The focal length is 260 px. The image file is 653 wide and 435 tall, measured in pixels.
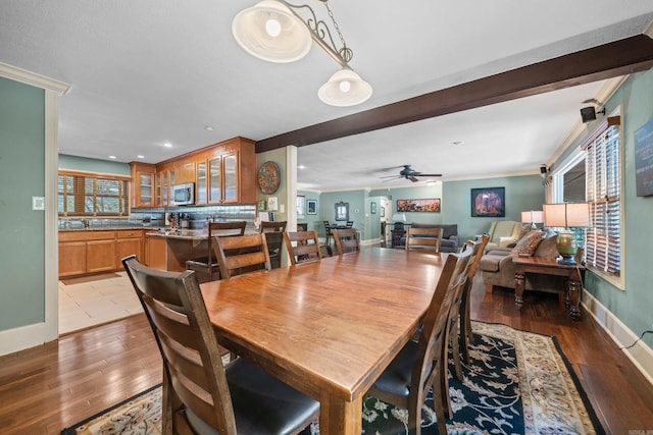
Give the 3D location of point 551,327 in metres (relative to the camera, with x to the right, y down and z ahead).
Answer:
(2.16, 1.06, 2.45)

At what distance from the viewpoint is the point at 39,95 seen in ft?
7.28

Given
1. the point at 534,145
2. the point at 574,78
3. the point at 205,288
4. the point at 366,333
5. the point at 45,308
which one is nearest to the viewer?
the point at 366,333

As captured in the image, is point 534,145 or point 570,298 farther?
point 534,145

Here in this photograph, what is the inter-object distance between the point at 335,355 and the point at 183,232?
3974 millimetres

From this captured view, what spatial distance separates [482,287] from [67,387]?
4649mm

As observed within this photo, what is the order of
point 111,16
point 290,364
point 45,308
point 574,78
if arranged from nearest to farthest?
point 290,364, point 111,16, point 574,78, point 45,308

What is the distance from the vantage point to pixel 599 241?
8.70 feet

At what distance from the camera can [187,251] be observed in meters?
3.66

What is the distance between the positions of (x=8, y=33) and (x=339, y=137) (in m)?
2.74

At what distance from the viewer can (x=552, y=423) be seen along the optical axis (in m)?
1.31

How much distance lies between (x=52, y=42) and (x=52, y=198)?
4.24 ft

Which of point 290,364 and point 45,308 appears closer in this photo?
point 290,364

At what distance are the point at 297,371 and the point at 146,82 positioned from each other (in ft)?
8.88

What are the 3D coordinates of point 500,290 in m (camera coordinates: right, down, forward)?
(2.55, 1.08, 3.75)

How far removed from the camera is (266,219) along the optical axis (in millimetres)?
4027

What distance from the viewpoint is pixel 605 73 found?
1.80 meters

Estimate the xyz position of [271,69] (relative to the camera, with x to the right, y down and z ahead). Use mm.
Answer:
(-438, -1186, 2047)

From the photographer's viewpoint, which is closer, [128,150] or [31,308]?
[31,308]

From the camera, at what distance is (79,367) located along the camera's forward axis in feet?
5.98

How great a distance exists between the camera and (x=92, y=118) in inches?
121

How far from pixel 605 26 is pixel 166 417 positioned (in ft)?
10.3

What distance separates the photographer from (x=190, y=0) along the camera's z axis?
139cm
